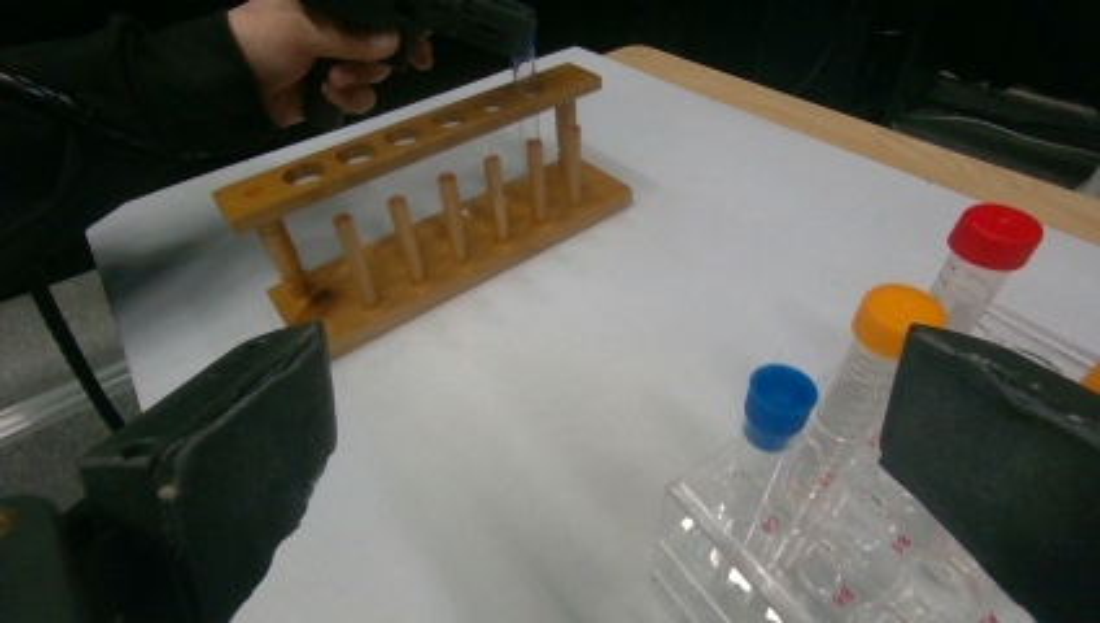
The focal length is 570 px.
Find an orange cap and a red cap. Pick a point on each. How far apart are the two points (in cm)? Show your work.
Orange cap: pixel (898, 305), depth ≈ 15.2 cm
Red cap: pixel (994, 237), depth ≈ 16.3 cm
Gap across the image ≈ 4.0 cm
Depth gap = 16.3 - 15.2 = 1.1 cm
Straight-line distance = √(gap across the image² + depth gap²) = √(4.0² + 1.1²) = 4.1 cm
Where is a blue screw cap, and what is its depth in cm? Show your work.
Pixel: (782, 398)
Edges: (780, 364), (780, 447)
Size in pixels = 447 - 364 = 83 px
Real size ≈ 2.1 cm
Distance from the camera = focal length · real size / size in pixels = 570 · 2.1 / 83 = 14.4 cm
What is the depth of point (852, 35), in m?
1.365
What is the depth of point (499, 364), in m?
0.305
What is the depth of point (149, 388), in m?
0.307
